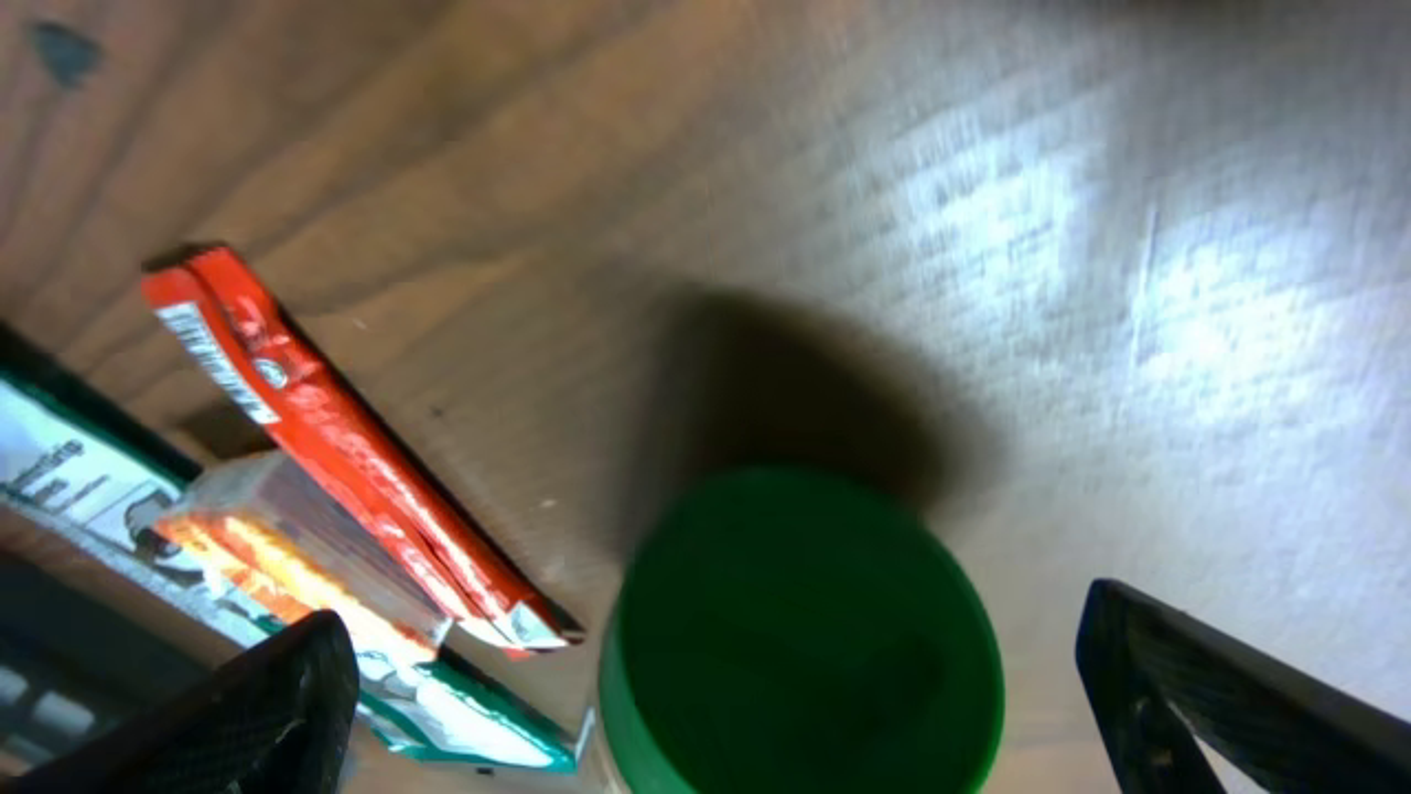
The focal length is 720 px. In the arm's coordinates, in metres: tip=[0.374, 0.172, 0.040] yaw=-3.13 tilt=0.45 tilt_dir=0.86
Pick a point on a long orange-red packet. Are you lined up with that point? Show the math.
Long orange-red packet: at (208, 296)
Where the gripper would land: (785, 401)
Gap right in the image ≈ -0.124 m
Gap up in the image ≈ 0.000 m
Image right, in the arm's axes = (cos(yaw), sin(yaw)) = (cos(-3.13), sin(-3.13)) = (-1.000, -0.012)
Image up, in the arm's axes = (-sin(yaw), cos(yaw)) = (0.012, -1.000)
Move = gap right × image right + gap up × image up = -0.124 × (-1.000, -0.012) + 0.000 × (0.012, -1.000) = (0.124, 0.001) m
Target = tip + move = (0.374, 0.172) + (0.124, 0.001) = (0.498, 0.173) m
Distance to move = √(0.124² + 0.001²) = 0.124 m
Lined up (within 0.02 m)? 0.124 ≥ 0.02, so no
